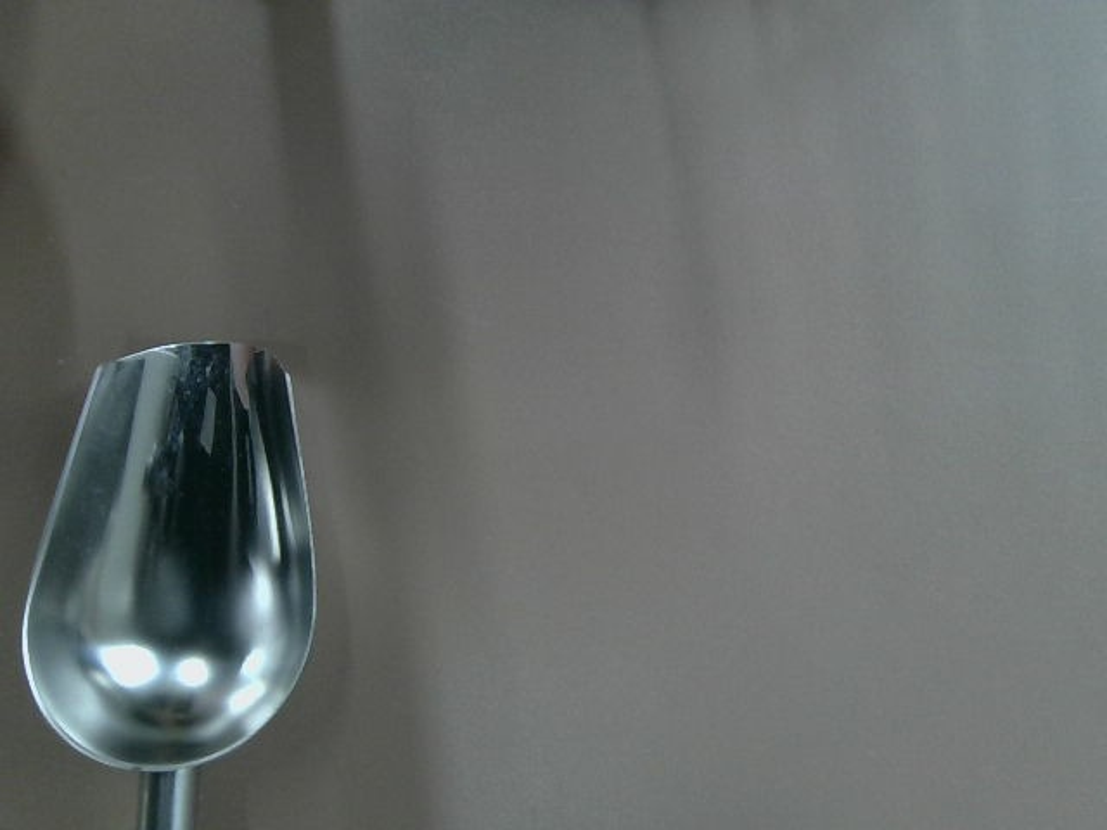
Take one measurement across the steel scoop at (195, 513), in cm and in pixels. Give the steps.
Physical size ≈ 14.5 cm
Opposite edges: (131, 770), (237, 345)
Size in the image = sqrt((237 - 131)^2 + (770 - 345)^2) = 438 px
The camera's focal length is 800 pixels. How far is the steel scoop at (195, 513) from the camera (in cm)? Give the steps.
Distance = focal length * physical size / size in the image = 800 * 14.5 / 438 = 26.5 cm
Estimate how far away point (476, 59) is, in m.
0.309
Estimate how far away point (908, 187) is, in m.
0.314
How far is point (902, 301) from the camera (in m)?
0.314
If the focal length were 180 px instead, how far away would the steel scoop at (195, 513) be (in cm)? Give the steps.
Distance = focal length * physical size / size in the image = 180 * 14.5 / 438 = 6.0 cm
